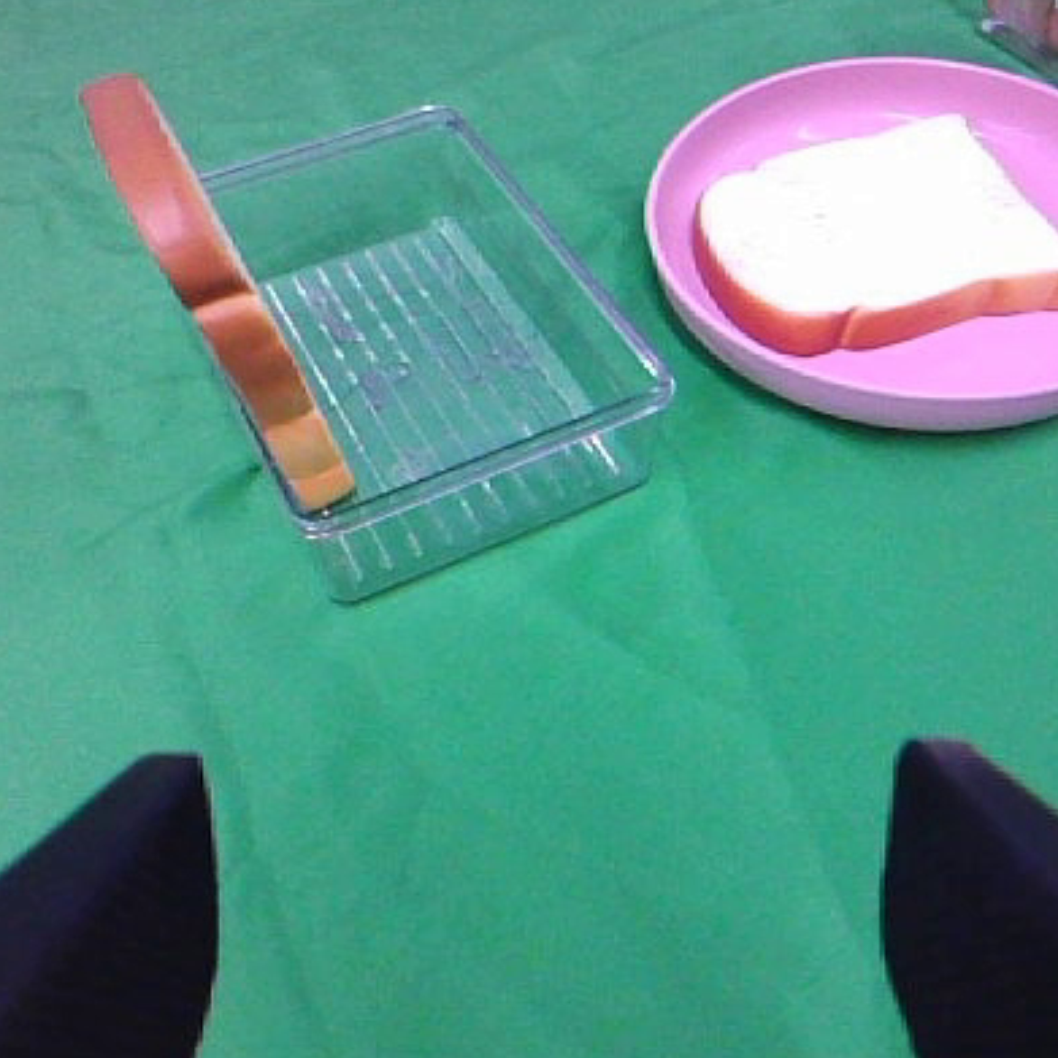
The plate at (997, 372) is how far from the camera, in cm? 49.7 centimeters
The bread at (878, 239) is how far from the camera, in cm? 51.8 centimeters
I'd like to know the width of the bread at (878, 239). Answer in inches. 5.3 inches
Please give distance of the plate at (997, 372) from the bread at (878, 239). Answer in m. 0.069 meters
